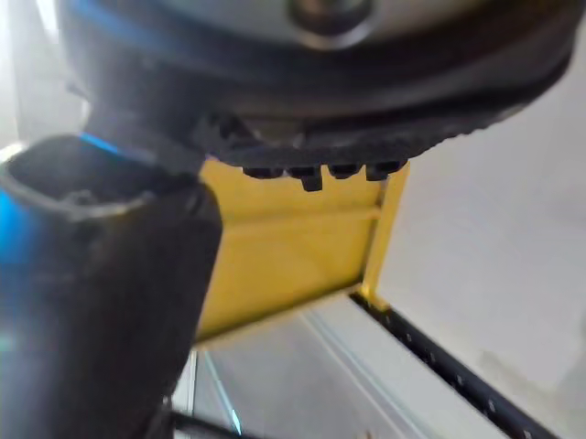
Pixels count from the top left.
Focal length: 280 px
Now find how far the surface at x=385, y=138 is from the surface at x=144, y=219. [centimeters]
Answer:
That's roughly 5.8 cm.
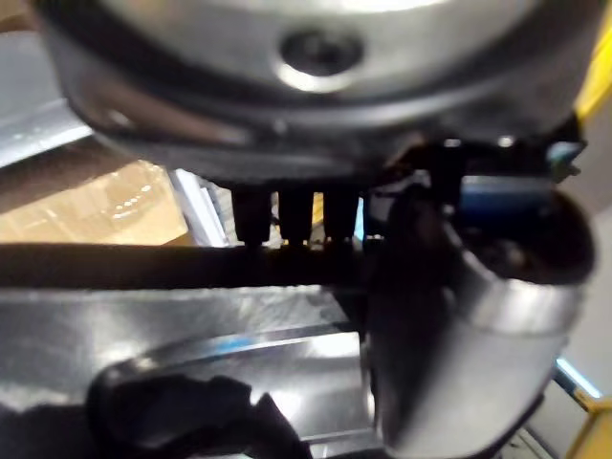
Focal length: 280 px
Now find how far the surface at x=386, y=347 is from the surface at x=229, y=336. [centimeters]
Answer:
That's roughly 4.2 cm.
